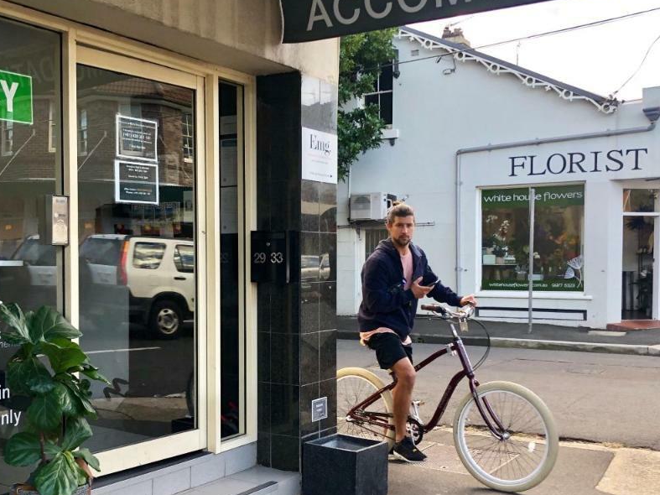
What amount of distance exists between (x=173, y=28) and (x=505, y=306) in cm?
1306

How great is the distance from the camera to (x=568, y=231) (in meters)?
15.8

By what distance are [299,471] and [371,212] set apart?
12109 mm

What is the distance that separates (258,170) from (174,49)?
3.48 ft

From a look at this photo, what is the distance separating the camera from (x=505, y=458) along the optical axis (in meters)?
5.39

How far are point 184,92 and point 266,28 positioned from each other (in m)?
0.70

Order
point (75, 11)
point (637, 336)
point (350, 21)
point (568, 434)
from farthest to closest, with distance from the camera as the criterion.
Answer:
point (637, 336) > point (568, 434) > point (350, 21) > point (75, 11)

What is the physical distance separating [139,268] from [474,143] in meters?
12.7

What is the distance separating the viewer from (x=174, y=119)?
5.13 meters

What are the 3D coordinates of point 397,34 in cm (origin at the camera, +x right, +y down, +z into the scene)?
(151, -476, 1724)

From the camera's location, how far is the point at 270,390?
537cm

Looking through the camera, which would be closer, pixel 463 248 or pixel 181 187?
pixel 181 187

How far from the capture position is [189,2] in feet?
14.6

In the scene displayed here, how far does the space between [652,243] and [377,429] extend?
12999mm

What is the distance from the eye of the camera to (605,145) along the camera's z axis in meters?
15.4

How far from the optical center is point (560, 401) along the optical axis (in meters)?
8.63

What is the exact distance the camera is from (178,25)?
172 inches

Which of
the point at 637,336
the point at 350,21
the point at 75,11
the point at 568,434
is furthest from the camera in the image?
the point at 637,336

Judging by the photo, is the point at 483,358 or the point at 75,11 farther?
the point at 483,358

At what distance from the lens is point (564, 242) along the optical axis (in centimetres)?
1586

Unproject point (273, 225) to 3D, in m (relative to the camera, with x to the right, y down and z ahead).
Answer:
(-0.41, -0.16, 5.40)

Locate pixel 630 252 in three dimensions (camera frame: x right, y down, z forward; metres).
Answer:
(6.95, 0.14, 17.80)

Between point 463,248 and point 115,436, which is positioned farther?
point 463,248
